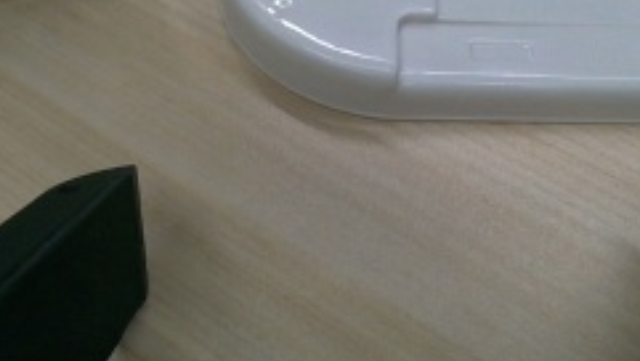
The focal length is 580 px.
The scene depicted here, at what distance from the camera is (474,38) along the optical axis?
4.15 inches

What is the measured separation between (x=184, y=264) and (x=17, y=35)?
0.07 metres

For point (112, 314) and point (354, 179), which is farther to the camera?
point (354, 179)

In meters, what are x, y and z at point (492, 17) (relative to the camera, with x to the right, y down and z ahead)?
(0.033, -0.031, 0.108)

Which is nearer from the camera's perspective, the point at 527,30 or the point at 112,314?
the point at 112,314

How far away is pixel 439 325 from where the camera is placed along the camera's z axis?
95 mm

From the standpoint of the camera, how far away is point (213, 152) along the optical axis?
4.36 inches

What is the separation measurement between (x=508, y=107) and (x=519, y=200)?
0.02m

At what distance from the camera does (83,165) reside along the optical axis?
11.1 cm

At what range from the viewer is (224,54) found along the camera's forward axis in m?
0.12

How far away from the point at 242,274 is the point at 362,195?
0.03 m

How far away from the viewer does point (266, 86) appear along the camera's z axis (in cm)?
11.7

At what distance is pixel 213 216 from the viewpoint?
105mm

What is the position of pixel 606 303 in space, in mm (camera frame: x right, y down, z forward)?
(48, 21, 95)

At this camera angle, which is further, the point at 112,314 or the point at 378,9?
the point at 378,9

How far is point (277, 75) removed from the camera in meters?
0.11
